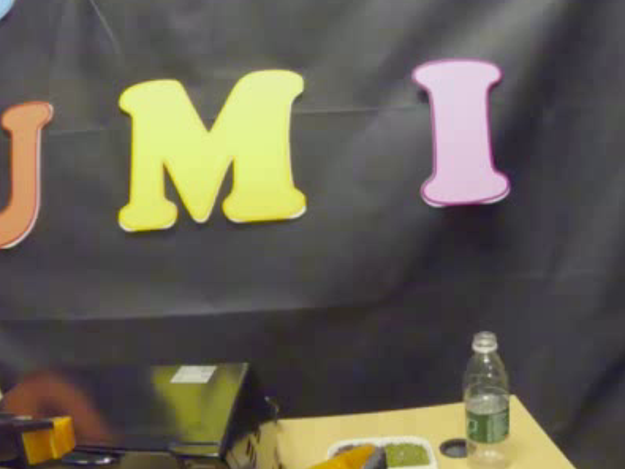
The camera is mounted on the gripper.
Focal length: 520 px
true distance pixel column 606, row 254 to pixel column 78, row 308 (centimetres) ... 107.4
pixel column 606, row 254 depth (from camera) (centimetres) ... 89.7
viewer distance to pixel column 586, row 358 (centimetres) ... 91.5
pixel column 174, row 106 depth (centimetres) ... 92.1
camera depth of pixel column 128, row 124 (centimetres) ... 91.9
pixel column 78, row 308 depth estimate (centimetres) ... 92.6
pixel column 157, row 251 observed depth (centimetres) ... 93.0
